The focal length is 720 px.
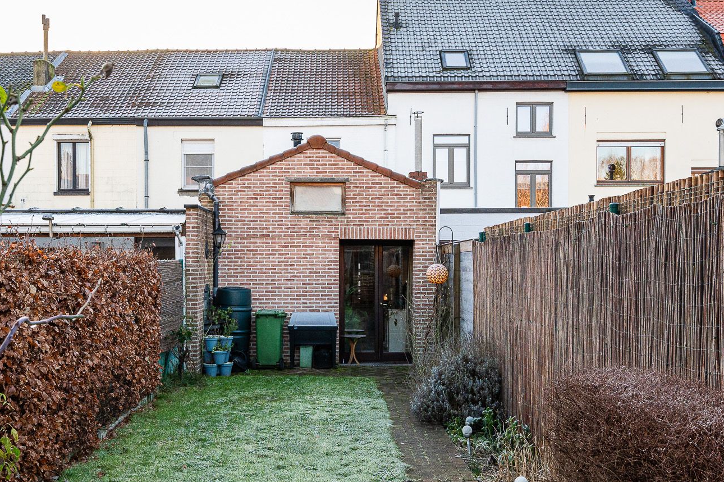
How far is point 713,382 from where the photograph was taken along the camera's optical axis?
3.50 m

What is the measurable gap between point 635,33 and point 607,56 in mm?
1639

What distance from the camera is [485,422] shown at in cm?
747

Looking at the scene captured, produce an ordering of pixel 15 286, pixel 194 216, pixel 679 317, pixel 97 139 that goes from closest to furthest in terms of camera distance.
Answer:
pixel 679 317
pixel 15 286
pixel 194 216
pixel 97 139

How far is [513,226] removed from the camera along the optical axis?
7883mm

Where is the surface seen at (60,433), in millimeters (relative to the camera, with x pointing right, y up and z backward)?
(-2485, -1582, -5760)

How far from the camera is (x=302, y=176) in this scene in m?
13.0

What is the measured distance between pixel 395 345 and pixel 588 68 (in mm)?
11487

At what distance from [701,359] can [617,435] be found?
1127 mm

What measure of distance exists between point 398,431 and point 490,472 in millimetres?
1758

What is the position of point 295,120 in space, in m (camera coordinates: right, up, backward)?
(-1.89, 3.39, -20.23)

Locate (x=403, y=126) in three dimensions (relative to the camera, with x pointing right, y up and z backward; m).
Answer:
(1.15, 3.17, -20.06)

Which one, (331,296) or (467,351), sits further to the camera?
(331,296)

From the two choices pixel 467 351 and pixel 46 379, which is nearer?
pixel 46 379

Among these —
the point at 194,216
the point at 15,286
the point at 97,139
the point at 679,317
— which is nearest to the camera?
the point at 679,317

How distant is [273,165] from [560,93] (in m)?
10.7

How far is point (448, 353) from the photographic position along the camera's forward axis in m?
8.81

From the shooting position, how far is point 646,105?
66.6 ft

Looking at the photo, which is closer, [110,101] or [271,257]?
[271,257]

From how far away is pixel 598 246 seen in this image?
5.17 m

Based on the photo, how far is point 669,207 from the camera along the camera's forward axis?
4094 mm

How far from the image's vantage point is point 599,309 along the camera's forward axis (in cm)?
504

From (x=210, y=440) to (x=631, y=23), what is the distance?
66.4 ft
